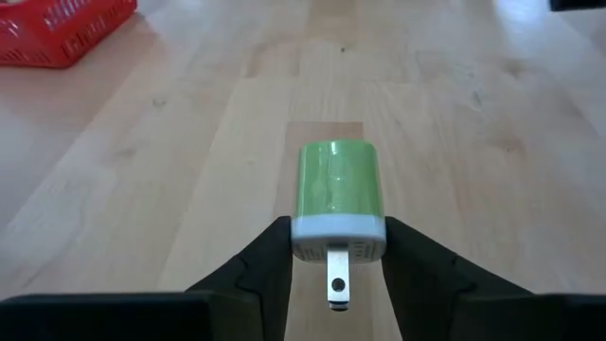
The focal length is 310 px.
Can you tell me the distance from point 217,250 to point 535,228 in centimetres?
15.0

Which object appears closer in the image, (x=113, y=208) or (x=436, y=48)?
(x=113, y=208)

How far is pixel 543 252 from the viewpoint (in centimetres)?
13.5

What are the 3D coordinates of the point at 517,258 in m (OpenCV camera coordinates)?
(0.094, 0.037, 0.135)

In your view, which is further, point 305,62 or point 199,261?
point 305,62

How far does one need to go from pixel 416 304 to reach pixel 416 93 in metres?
0.172

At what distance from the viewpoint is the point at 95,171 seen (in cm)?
18.2

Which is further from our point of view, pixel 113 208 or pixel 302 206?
pixel 113 208

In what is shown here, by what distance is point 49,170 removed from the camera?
185 millimetres

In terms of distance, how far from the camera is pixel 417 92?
215 mm

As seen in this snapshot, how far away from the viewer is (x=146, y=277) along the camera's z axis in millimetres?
138

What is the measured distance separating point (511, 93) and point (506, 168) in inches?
2.91

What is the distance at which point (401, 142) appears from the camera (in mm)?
184

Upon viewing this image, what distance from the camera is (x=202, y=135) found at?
0.647 feet

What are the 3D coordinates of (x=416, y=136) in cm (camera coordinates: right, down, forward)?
(6.7, -2.3, 18.6)

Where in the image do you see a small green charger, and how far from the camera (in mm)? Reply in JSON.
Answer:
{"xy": [338, 204], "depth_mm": 85}

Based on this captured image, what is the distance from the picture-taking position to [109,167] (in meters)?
0.184
